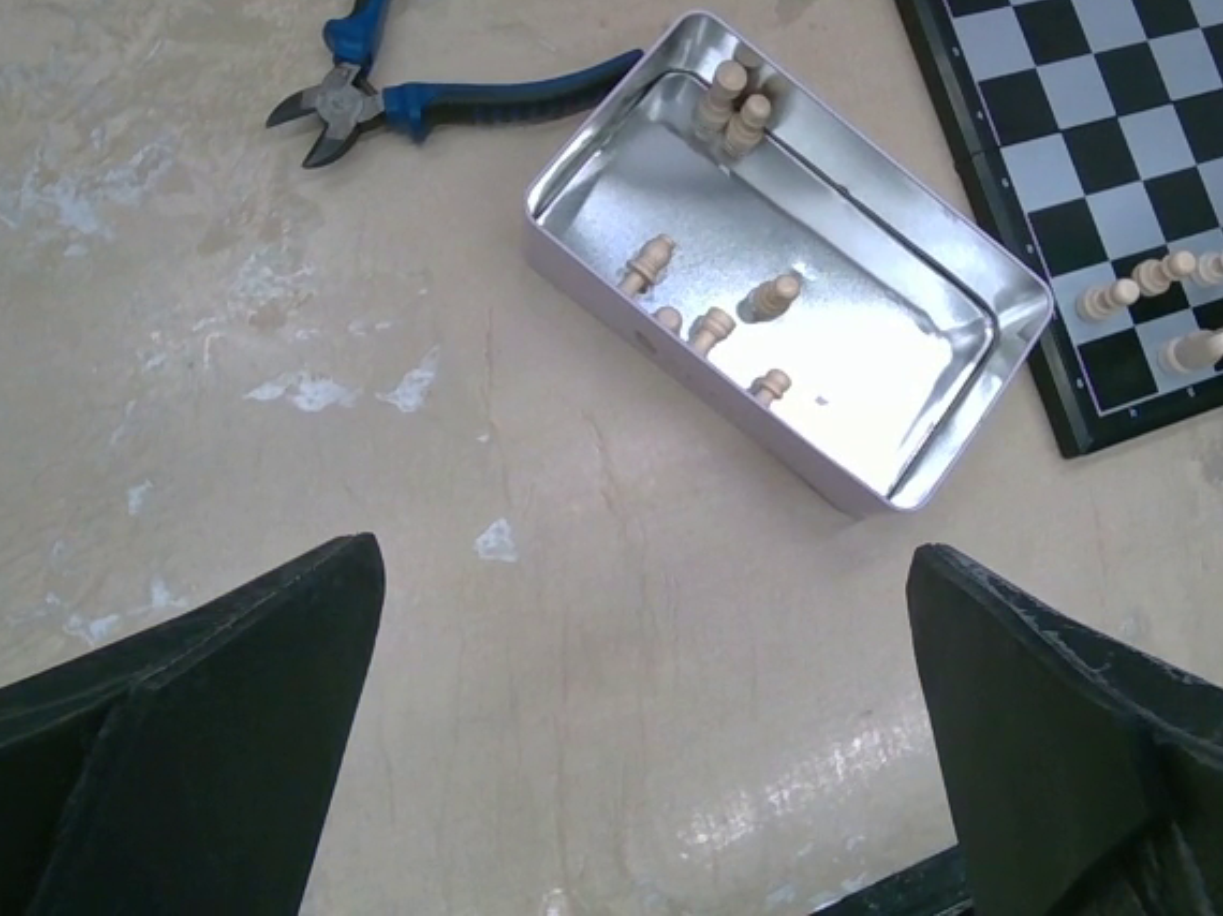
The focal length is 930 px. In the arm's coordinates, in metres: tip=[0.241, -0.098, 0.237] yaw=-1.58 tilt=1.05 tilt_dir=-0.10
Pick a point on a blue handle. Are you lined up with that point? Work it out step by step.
Blue handle: at (352, 35)
Going straight down, the gripper lands at: (573, 581)
Gap right in the picture: about -0.096 m
Gap up in the picture: about 0.211 m
Picture right, in the arm's axes = (cos(yaw), sin(yaw)) = (cos(-1.58), sin(-1.58)) = (-0.009, -1.000)
Picture up, in the arm's axes = (-sin(yaw), cos(yaw)) = (1.000, -0.009)
Move = gap right * picture right + gap up * picture up = -0.096 * (-0.009, -1.000) + 0.211 * (1.000, -0.009) = (0.212, 0.094) m
Goal = tip + move = (0.241, -0.098) + (0.212, 0.094) = (0.453, -0.004) m
Distance to move = sqrt(0.212^2 + 0.094^2) = 0.232 m
Lined up (within 0.02 m)? 0.232 >= 0.02, so no
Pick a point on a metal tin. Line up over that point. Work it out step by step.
Metal tin: at (902, 337)
Going straight down, the gripper lands at: (573, 581)
Gap right in the picture: about 0.140 m
Gap up in the picture: about 0.107 m
Picture right, in the arm's axes = (cos(yaw), sin(yaw)) = (cos(-1.58), sin(-1.58)) = (-0.009, -1.000)
Picture up, in the arm's axes = (-sin(yaw), cos(yaw)) = (1.000, -0.009)
Move = gap right * picture right + gap up * picture up = 0.140 * (-0.009, -1.000) + 0.107 * (1.000, -0.009) = (0.106, -0.141) m
Goal = tip + move = (0.241, -0.098) + (0.106, -0.141) = (0.347, -0.239) m
Distance to move = sqrt(0.106^2 + (-0.141)^2) = 0.176 m
Lined up before the move (within 0.02 m)? 0.176 >= 0.02, so no
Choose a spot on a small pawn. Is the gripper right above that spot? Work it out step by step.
Small pawn: at (743, 134)
Going straight down, the gripper lands at: (573, 581)
Gap right in the picture: about 0.065 m
Gap up in the picture: about 0.190 m
Picture right, in the arm's axes = (cos(yaw), sin(yaw)) = (cos(-1.58), sin(-1.58)) = (-0.009, -1.000)
Picture up, in the arm's axes = (-sin(yaw), cos(yaw)) = (1.000, -0.009)
Move = gap right * picture right + gap up * picture up = 0.065 * (-0.009, -1.000) + 0.190 * (1.000, -0.009) = (0.189, -0.067) m
Goal = tip + move = (0.241, -0.098) + (0.189, -0.067) = (0.430, -0.165) m
Distance to move = sqrt(0.189^2 + (-0.067)^2) = 0.201 m
Lined up (within 0.02 m)? 0.201 >= 0.02, so no
